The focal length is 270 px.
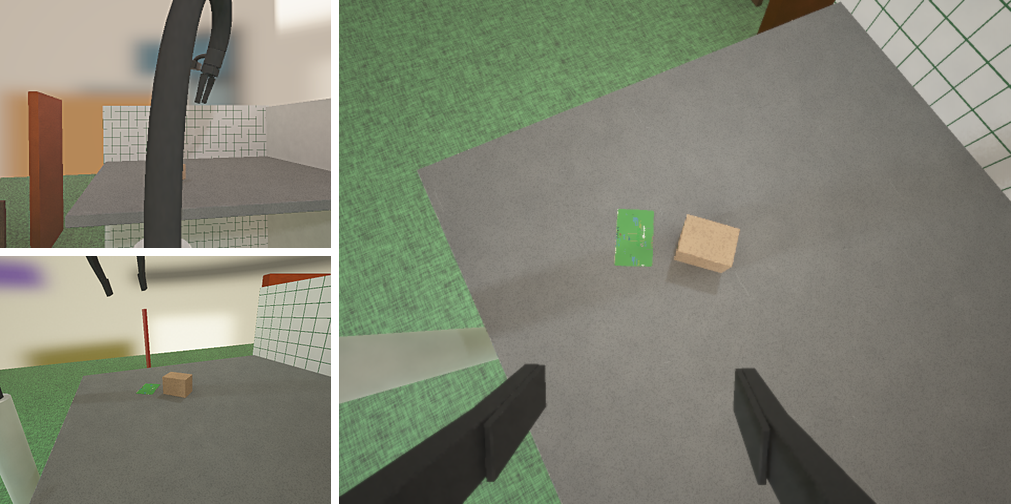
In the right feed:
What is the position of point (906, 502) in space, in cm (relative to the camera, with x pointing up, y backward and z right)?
(-32.0, -34.3, 29.6)

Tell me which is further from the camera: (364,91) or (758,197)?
(364,91)

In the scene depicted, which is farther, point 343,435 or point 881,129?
point 343,435

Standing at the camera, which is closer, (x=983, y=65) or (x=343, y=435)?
(x=983, y=65)

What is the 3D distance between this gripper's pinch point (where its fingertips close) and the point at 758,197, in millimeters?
381

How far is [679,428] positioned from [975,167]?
660 millimetres

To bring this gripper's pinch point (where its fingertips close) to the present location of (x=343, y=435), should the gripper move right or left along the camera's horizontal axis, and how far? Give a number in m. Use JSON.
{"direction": "left", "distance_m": 1.203}

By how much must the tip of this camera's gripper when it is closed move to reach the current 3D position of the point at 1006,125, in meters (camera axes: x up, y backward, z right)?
(0.252, -0.327, 0.542)

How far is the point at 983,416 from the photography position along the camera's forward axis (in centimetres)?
37.6

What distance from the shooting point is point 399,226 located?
117.0 centimetres

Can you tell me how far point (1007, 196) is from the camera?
46.6cm

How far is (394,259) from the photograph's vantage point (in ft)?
3.73

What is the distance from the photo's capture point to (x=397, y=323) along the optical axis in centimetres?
108.3

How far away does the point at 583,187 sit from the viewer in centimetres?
40.4

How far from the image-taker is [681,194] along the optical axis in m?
0.41

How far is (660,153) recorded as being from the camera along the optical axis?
42.8 cm

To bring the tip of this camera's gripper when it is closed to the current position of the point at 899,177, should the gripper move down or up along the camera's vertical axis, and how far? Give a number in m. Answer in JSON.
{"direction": "up", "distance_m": 0.177}

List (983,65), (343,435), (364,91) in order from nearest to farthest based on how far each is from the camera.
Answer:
(983,65) < (343,435) < (364,91)

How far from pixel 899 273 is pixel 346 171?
6.666ft

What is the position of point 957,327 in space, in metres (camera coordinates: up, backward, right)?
(-0.115, -0.403, 0.426)

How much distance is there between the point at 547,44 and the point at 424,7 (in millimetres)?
686

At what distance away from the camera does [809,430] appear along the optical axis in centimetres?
35.2

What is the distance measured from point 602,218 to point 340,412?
1442 millimetres

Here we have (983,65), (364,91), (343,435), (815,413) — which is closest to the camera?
(815,413)

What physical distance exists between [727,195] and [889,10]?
0.47m

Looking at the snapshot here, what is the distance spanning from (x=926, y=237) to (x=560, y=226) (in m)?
0.57

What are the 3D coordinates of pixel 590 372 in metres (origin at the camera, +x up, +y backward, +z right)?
(-0.155, -0.346, -0.109)
